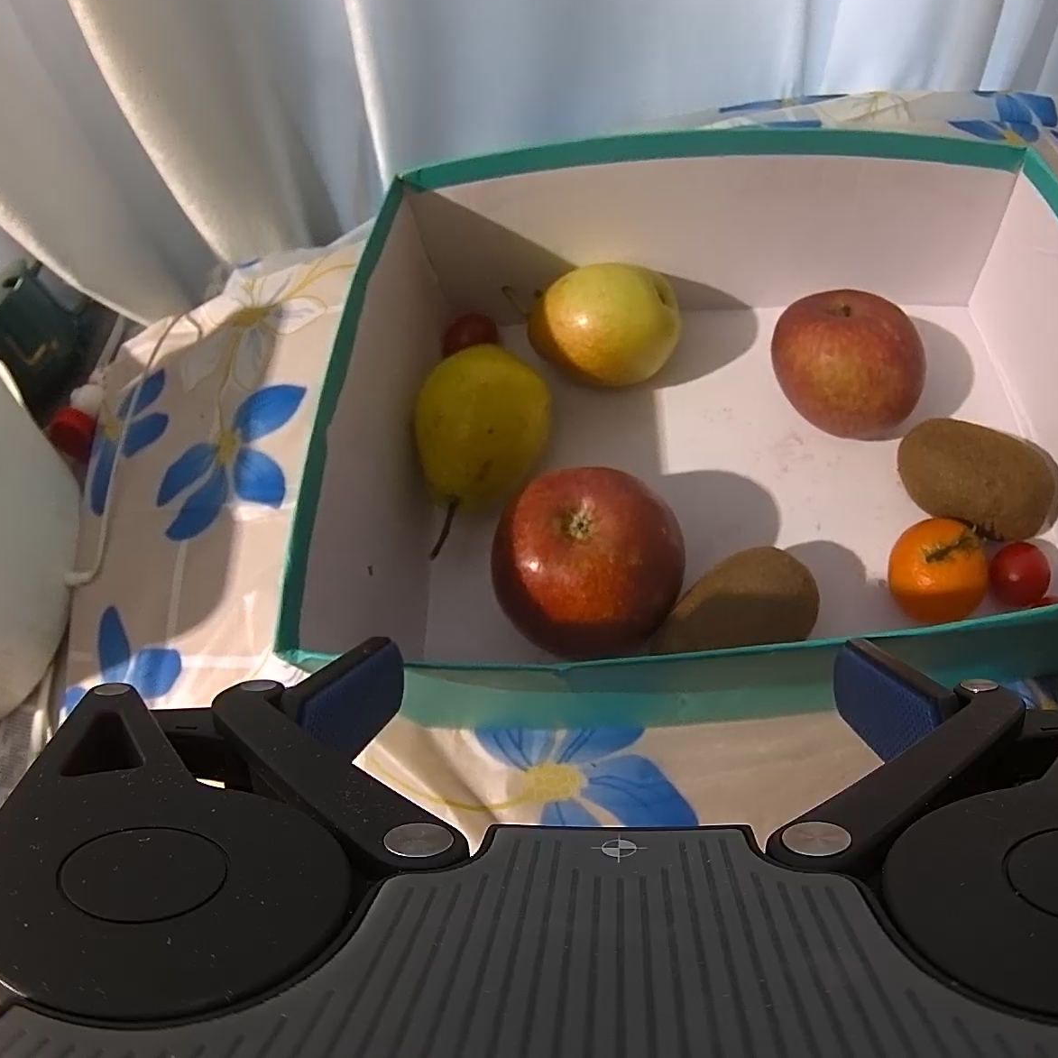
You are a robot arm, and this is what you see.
To avoid crossing, the arm entering from the image's left edge should take which object, the glossy red apple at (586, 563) or the fragile cherry tomato at (1017, 571)?
=> the glossy red apple
Which way would a fan aimed from the glossy red apple at the fragile cherry tomato at (1017, 571) push the air, left or right as seen by the camera?
=> right
